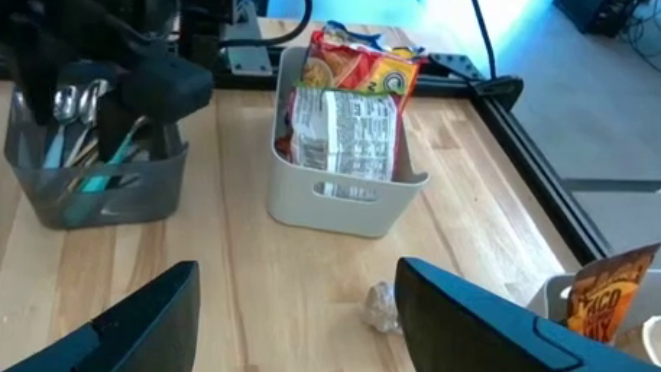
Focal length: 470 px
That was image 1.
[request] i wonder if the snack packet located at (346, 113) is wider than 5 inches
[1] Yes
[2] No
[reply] [2] No
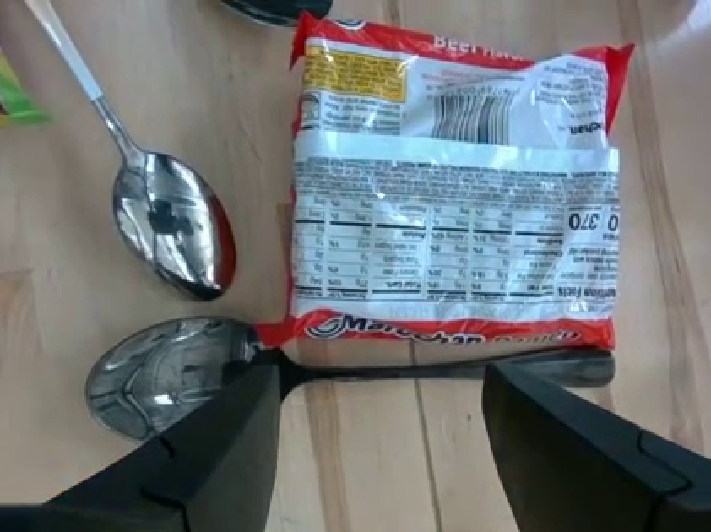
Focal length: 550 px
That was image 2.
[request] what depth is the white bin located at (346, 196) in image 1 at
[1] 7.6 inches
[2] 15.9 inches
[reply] [2] 15.9 inches
